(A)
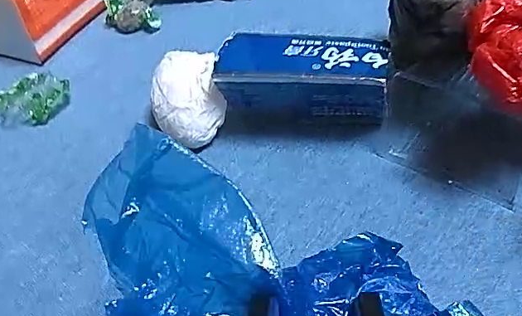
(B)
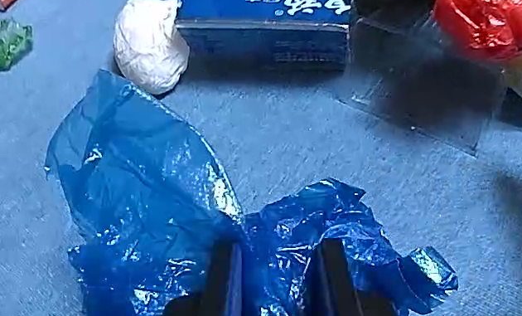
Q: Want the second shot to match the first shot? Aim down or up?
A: up
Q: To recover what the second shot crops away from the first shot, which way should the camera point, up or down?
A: up
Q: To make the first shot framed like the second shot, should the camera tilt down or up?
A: down
